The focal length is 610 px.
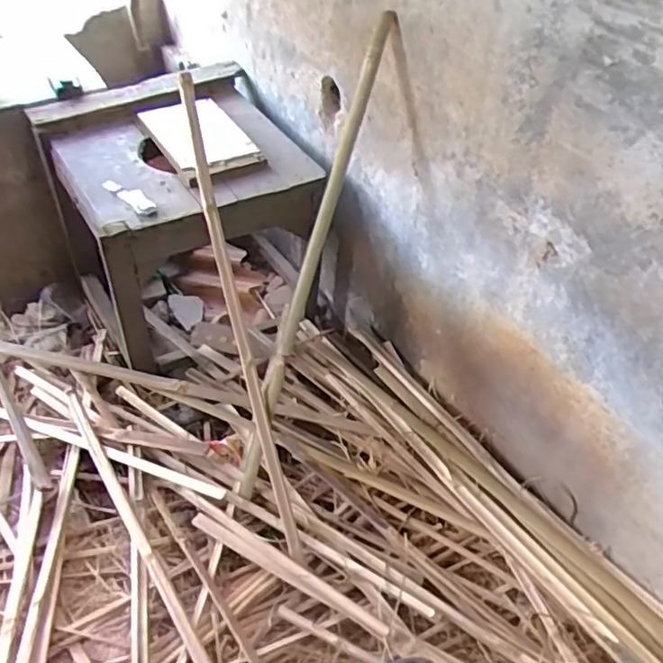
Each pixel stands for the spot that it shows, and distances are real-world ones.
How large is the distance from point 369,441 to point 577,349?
0.416m

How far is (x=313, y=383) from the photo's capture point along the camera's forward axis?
1.207 m

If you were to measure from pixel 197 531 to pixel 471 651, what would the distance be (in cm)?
47.1

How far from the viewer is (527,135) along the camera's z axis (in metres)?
0.780

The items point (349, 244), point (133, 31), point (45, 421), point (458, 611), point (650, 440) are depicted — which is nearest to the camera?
point (650, 440)

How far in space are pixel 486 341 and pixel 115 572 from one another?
27.77 inches

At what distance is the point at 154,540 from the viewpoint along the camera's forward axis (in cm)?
101.5

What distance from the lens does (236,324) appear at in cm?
102.4

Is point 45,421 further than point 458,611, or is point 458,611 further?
point 45,421

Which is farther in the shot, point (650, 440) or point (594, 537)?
point (594, 537)

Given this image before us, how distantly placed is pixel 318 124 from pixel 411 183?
0.855 feet

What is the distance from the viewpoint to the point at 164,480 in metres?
1.035

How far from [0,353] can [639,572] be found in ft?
3.874

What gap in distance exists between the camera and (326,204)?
39.99 inches

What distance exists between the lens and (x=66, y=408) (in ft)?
3.676

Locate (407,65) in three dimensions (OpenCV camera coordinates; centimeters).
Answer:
(10.9, -38.2, 88.2)

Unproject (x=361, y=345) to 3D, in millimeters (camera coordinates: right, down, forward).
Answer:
(62, 29, 1266)

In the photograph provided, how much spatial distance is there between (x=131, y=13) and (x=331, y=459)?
1049 mm

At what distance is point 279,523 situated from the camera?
1.010 m

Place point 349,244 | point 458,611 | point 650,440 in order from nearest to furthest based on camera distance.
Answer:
point 650,440 → point 458,611 → point 349,244

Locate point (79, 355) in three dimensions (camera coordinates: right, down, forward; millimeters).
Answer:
(-505, 48, 1230)

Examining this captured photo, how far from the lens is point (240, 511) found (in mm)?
1028
